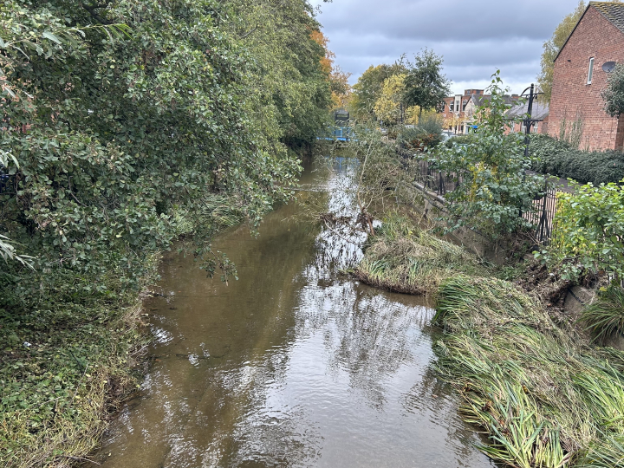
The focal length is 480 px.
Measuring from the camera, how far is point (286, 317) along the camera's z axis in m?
8.85

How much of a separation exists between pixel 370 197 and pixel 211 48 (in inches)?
376

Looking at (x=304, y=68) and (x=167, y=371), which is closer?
(x=167, y=371)

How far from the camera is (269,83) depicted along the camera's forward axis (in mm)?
15193

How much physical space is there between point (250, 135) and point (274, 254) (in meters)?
6.87

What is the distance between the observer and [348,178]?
1499cm

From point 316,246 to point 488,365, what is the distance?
7.95m

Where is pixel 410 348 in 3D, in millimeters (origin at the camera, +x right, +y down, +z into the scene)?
(1605, 1872, 7833)

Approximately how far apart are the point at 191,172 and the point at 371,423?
12.0 ft

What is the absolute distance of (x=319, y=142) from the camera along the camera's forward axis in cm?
3637

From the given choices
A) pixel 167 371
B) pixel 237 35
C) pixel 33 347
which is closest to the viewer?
pixel 33 347

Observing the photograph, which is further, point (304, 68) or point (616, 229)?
point (304, 68)

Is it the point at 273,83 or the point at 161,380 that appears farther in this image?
the point at 273,83

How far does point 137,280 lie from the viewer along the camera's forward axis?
585 centimetres

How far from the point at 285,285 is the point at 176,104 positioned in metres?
6.07

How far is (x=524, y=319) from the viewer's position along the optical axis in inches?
286

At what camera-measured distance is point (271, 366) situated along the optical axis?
7037 mm

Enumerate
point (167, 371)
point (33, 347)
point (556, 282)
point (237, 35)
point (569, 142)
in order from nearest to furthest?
point (33, 347)
point (167, 371)
point (556, 282)
point (237, 35)
point (569, 142)

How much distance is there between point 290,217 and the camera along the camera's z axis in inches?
665

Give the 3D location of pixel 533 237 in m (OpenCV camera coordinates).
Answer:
(4.52, 0.06, 9.76)

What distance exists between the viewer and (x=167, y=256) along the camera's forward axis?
39.7ft

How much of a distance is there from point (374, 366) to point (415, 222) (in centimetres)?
815

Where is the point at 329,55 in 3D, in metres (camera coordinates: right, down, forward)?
(2.12, -21.12, 57.10)
